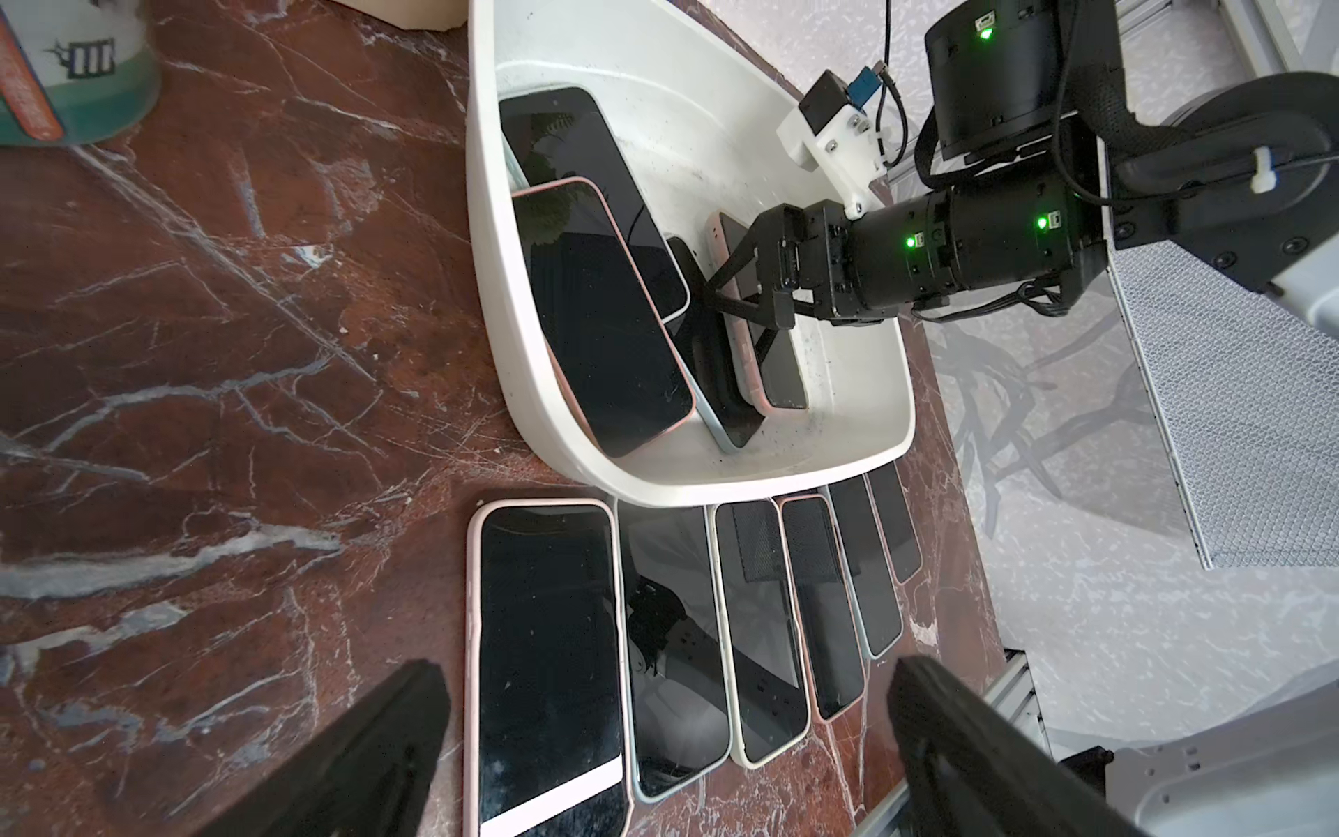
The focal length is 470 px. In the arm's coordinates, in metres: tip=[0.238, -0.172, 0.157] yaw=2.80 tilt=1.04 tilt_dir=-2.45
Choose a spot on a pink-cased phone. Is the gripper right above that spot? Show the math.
Pink-cased phone: pixel (551, 501)
Where the gripper would land: (439, 643)
Offset right in the image ≈ 0.040 m
Offset up in the image ≈ 0.060 m
Image right, in the arm's axes = (cos(yaw), sin(yaw)) = (cos(2.80), sin(2.80)) = (-0.942, 0.335)
Image up, in the arm's axes = (-sin(yaw), cos(yaw)) = (-0.335, -0.942)
Move = offset right · image right + offset up · image up = 0.040 · (-0.942, 0.335) + 0.060 · (-0.335, -0.942) = (-0.058, -0.043) m
Target = tip + move = (0.238, -0.172) + (-0.058, -0.043) = (0.180, -0.215) m
Length of the move = √((-0.058)² + (-0.043)²) = 0.072 m
Lined up (within 0.02 m)? 0.072 ≥ 0.02, so no
